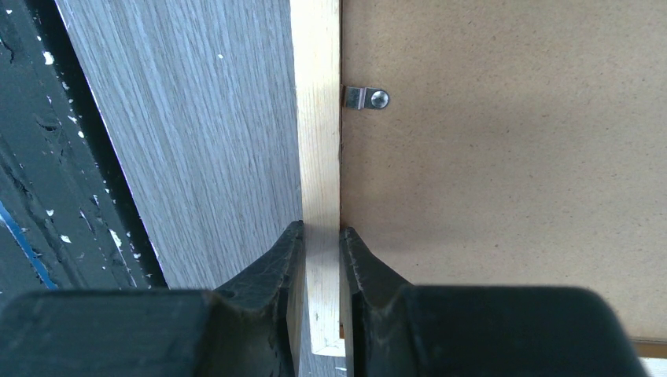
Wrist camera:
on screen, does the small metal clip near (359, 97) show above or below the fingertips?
Above.
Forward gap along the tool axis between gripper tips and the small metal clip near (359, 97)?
Approximately 0.8 inches.
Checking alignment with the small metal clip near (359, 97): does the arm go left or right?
Right.
